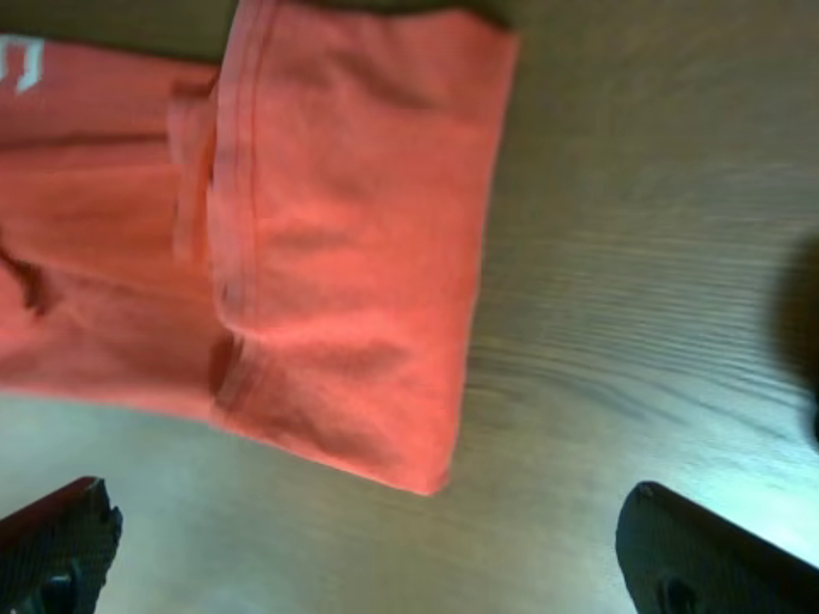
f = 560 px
right shift needed to reach the lettered red cloth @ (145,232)? True or false?
=> false
What is the distance between the camera and the lettered red cloth?
=> 0.255 meters
